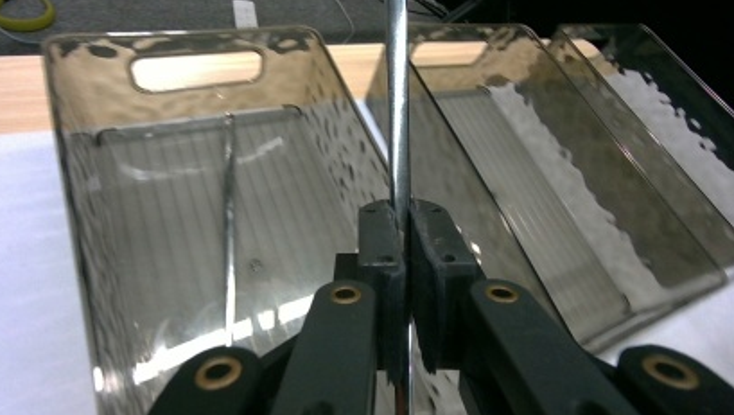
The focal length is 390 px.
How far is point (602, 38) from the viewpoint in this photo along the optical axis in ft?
1.419

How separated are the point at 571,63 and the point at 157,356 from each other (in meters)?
0.420

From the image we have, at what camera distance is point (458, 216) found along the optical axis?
26.6 cm

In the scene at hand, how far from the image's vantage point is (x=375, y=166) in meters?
0.237

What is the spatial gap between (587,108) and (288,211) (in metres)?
0.262

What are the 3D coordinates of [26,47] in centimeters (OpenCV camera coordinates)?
(-100.5, -47.1, 114.0)

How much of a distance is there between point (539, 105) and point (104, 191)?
0.363 meters

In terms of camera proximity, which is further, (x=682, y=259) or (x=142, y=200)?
(x=682, y=259)

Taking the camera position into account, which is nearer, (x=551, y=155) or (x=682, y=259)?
(x=682, y=259)

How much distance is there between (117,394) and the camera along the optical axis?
0.158 meters

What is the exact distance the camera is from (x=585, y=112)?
0.327 m

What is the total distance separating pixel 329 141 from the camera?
291mm

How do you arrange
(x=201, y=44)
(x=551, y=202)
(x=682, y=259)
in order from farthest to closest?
(x=551, y=202) > (x=682, y=259) > (x=201, y=44)

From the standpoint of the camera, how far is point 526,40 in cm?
36.2

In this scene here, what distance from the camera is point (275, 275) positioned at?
0.251 m

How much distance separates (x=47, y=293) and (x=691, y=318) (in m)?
0.479

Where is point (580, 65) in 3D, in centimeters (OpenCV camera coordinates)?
(20.7, -13.7, 37.3)
